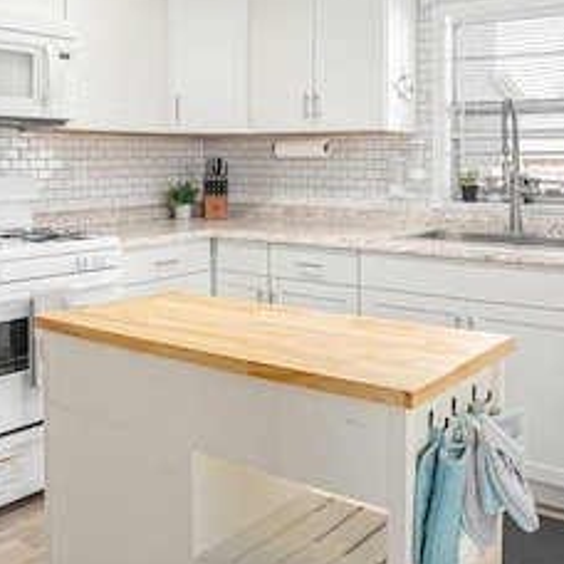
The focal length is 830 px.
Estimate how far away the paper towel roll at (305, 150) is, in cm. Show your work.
Opposite edges: (271, 149), (332, 147)
True size ≈ 32.8 cm
Size in the image = √((332 − 271)² + (149 − 147)²) = 61 px
Depth = focal length × true size / size in the image = 830 × 32.8 / 61 = 446.3 cm
